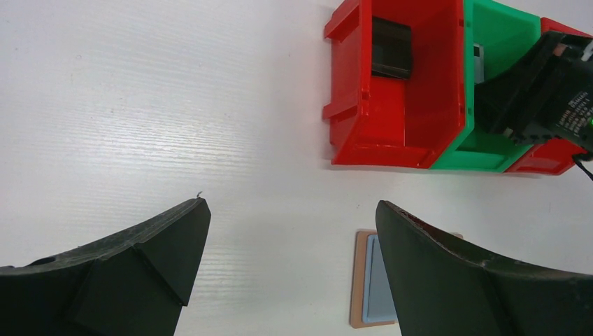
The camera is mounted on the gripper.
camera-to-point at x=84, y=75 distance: 9.7 inches.
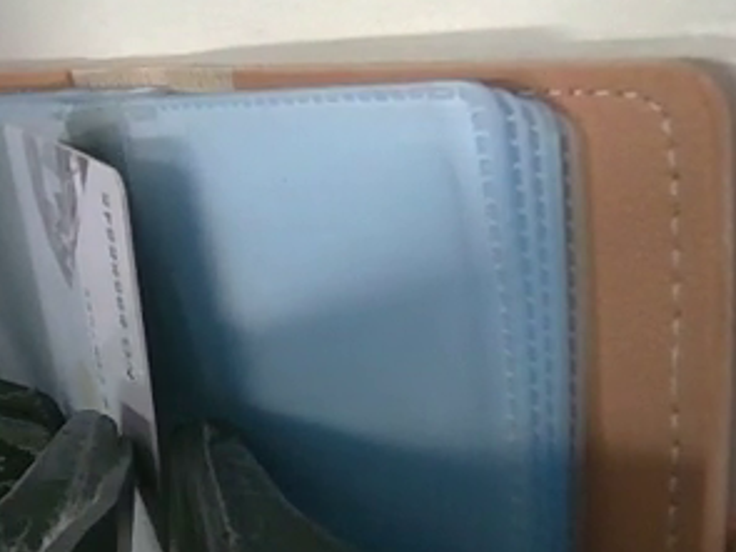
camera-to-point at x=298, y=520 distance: 4.0 inches.
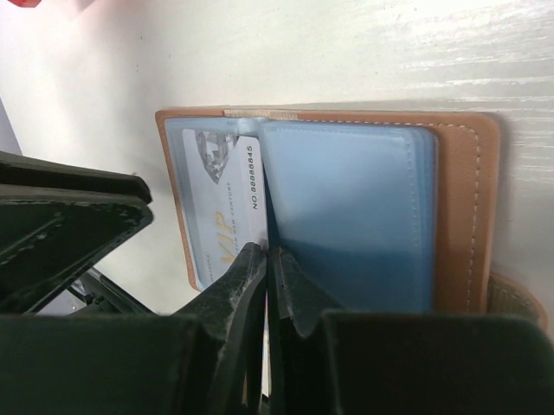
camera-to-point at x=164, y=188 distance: 8.8 inches.
